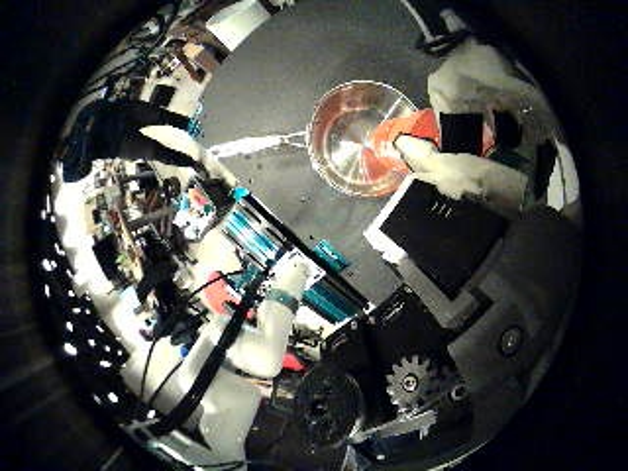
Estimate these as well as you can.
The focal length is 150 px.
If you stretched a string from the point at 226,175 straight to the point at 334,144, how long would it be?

roughly 144.2 centimetres

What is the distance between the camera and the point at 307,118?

27.2 centimetres, roughly.

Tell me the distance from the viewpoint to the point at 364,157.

Looks like 26.6 centimetres.

